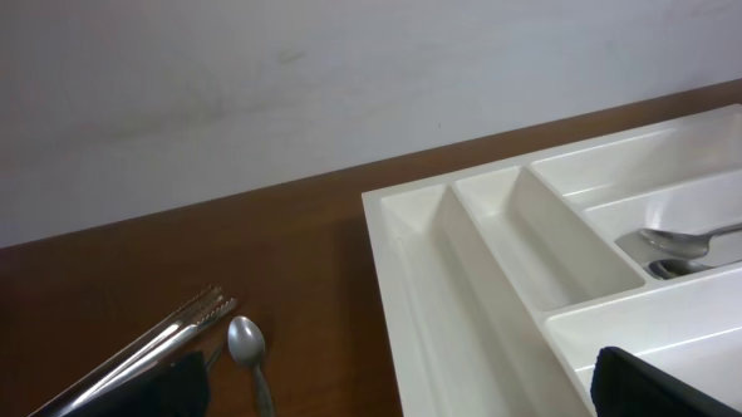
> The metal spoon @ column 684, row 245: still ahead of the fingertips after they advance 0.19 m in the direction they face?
Yep
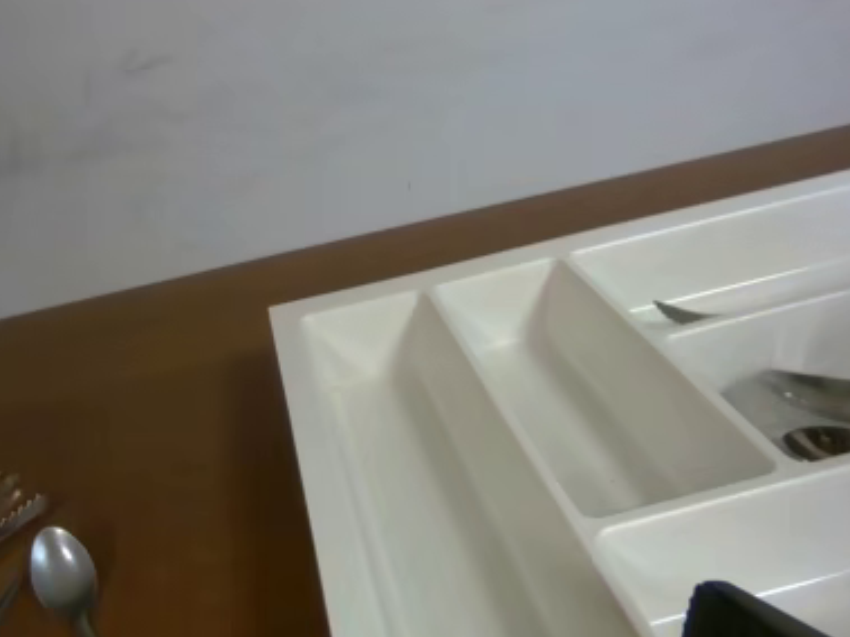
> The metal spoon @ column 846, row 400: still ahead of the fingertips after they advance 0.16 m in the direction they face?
Yep
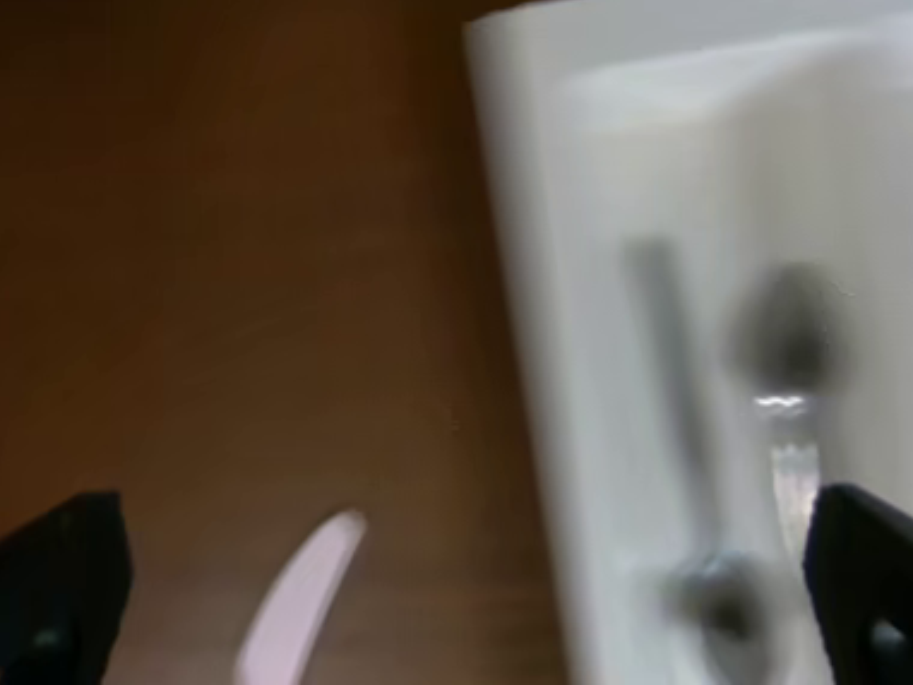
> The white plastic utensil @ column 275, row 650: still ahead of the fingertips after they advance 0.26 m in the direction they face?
Nope
